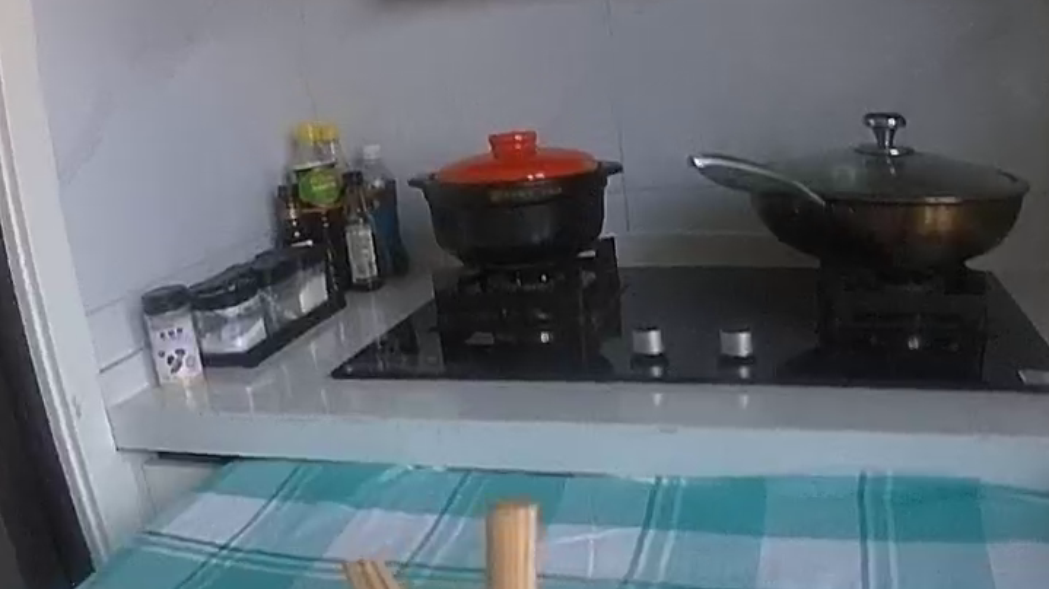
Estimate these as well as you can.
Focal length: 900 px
narrower than 9 cm, the pot at [523, 199]? True or false? -> False.
Where along the depth axis is the pot at [523, 199], counting from the camera? In centimeters, please. Tell me briefly. -> 94.8 cm or so.
